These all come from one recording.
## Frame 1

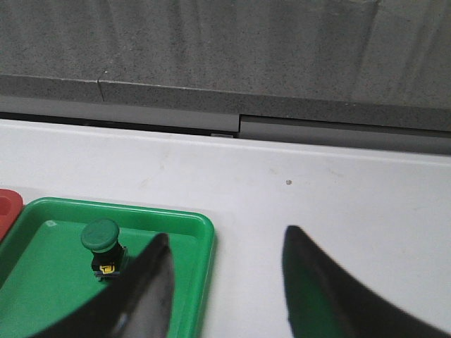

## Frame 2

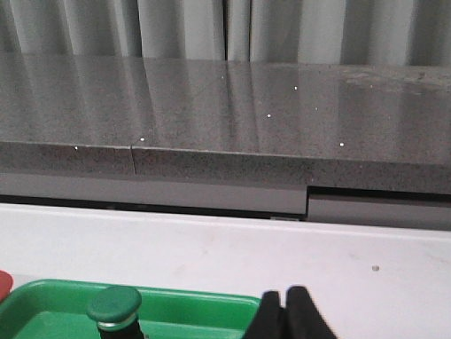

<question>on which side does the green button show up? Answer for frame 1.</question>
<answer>left</answer>
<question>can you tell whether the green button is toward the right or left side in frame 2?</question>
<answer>left</answer>
